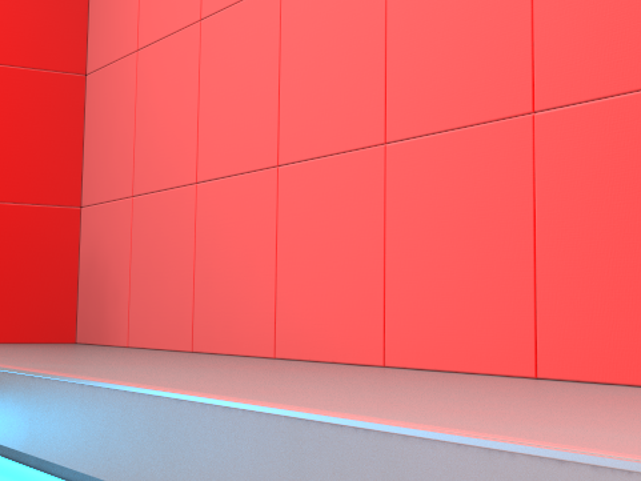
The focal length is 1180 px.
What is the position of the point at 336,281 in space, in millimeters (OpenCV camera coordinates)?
(38, 97, 2824)

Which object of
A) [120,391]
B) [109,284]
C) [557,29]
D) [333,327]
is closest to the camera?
[120,391]

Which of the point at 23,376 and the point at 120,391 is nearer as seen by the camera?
the point at 120,391

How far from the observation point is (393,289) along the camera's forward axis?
2.62 m

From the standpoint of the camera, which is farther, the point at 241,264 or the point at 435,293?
the point at 241,264

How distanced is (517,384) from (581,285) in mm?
227

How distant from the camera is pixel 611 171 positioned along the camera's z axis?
81.3 inches

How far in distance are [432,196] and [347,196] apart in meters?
0.34

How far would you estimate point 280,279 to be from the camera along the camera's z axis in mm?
3058

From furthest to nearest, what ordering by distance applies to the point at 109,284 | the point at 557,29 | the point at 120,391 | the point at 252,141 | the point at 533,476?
the point at 109,284
the point at 252,141
the point at 557,29
the point at 120,391
the point at 533,476

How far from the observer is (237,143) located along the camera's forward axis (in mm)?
3303

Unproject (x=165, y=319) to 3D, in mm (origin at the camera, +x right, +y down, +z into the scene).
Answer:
(-477, 241, 3666)

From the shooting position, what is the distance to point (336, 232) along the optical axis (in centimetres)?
283

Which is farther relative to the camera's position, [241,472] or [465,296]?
[465,296]

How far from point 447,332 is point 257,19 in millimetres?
1203

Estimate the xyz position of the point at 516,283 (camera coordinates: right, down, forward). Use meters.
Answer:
(0.37, 0.08, 2.27)

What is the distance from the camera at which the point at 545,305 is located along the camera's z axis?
2.20 m

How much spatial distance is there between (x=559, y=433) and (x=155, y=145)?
280 cm

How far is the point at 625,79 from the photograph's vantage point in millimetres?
2041

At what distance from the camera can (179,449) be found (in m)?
1.64

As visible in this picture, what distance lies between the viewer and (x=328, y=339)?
2.84 m

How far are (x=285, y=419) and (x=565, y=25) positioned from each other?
3.63ft

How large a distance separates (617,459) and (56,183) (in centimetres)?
362
